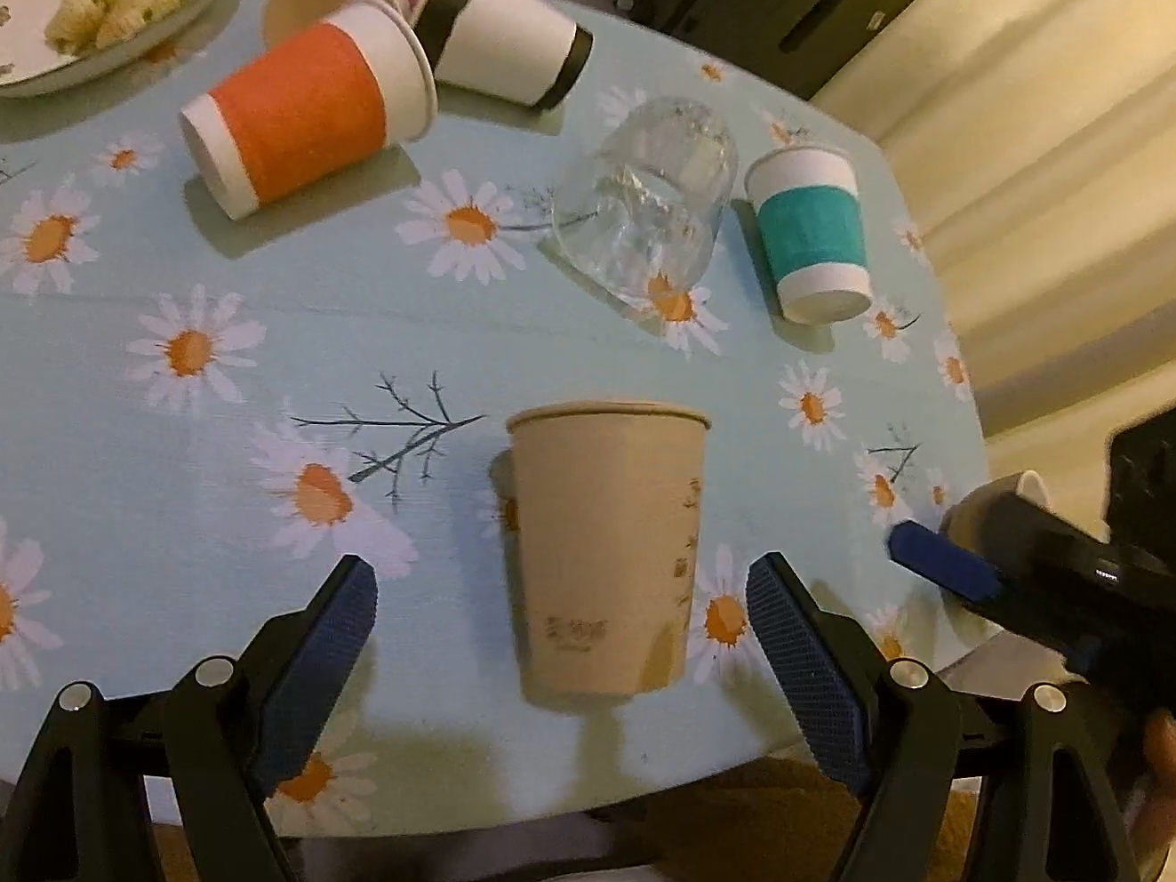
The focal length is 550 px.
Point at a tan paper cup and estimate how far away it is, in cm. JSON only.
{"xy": [608, 553], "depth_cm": 15.5}
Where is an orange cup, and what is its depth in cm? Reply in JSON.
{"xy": [306, 113], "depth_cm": 16.6}
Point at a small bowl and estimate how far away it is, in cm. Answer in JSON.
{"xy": [999, 504], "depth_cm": 27.0}
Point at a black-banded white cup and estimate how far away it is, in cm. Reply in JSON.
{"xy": [506, 42], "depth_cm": 22.7}
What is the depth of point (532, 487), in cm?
16.6
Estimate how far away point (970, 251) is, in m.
0.782
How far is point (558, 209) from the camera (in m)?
0.263
